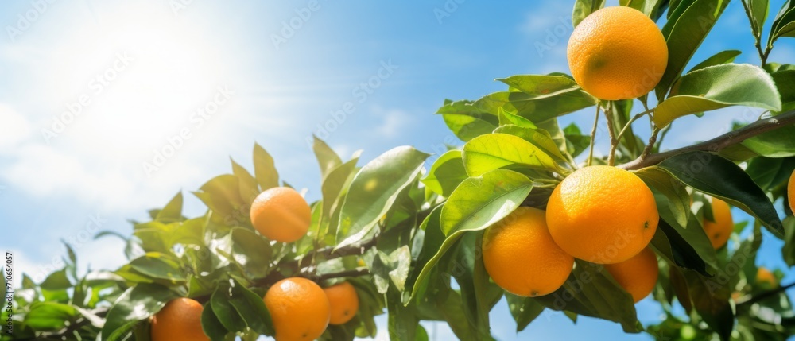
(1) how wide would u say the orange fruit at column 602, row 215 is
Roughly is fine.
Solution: 8 centimeters
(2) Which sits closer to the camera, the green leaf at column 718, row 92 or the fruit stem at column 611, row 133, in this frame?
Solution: the green leaf
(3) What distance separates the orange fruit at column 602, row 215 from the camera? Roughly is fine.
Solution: 53 centimeters
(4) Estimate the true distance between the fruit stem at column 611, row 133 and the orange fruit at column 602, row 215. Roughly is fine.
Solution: 10 centimeters
